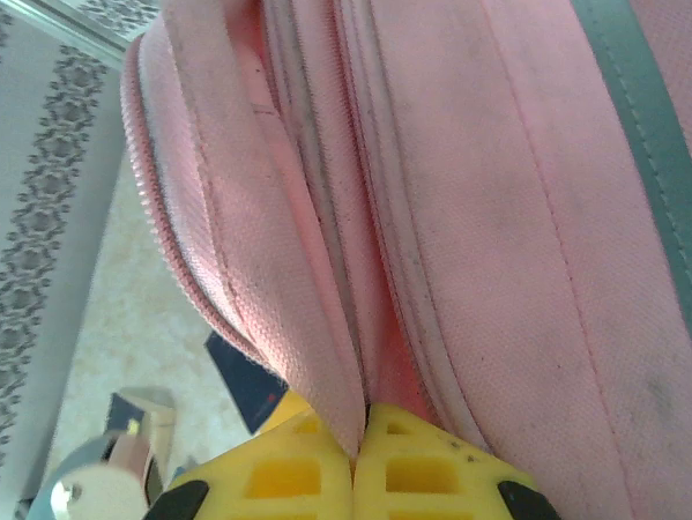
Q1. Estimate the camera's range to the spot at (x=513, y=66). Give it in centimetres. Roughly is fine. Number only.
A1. 11

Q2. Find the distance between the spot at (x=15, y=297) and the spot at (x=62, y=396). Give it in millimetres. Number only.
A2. 177

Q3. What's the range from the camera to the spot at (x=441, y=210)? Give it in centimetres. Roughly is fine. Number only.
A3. 10

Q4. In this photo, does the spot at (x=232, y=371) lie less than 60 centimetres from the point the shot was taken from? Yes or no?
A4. yes

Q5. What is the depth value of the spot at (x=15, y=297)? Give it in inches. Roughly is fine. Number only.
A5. 27

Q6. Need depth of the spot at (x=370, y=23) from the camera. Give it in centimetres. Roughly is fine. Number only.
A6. 10

